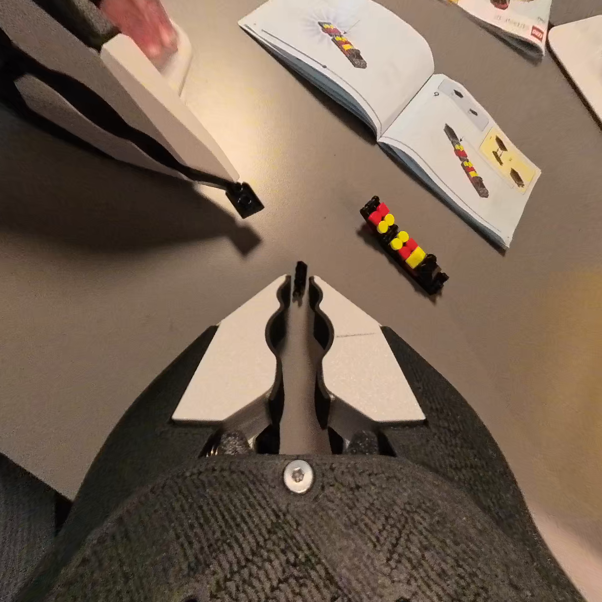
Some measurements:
Operator: How far is the plate at [245, 202] from where the picture was taken? I need it in cm.
Robot: 14.1 cm
Operator: How much distance separates the camera from the open instruction booklet at [391, 97]? I need it in cm.
Robot: 19.5 cm
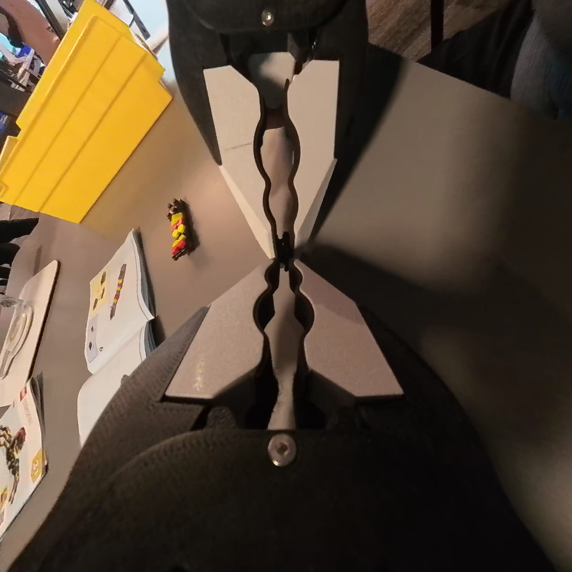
Operator: How far is the grey table at [433, 192] from where the picture was taken? I need it in cm.
Robot: 12.8 cm
Operator: How much distance separates the camera from the open instruction booklet at [119, 309]? I need it in cm.
Robot: 24.7 cm
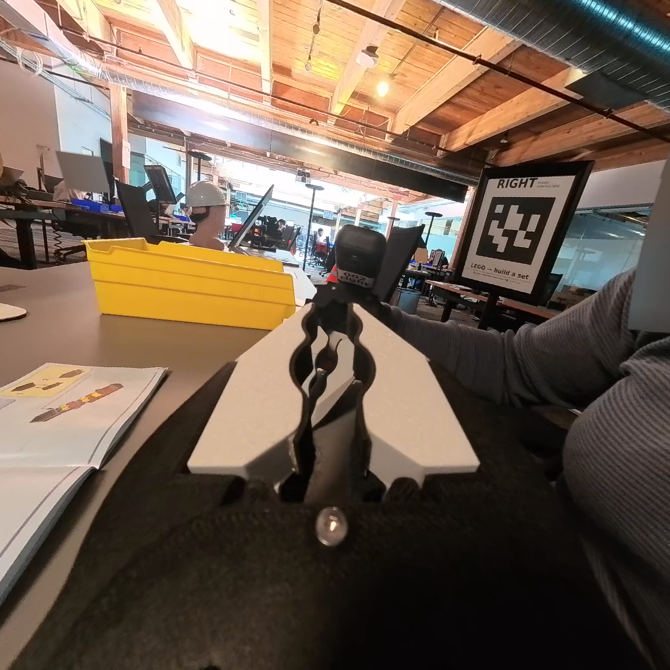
Operator: How far is the framed marker sign at [514, 228] from where the picture was taken? I need it in cm.
Robot: 71.3 cm
Operator: How much distance separates the camera from the yellow bin at [188, 286]? I need it in cm.
Robot: 42.3 cm
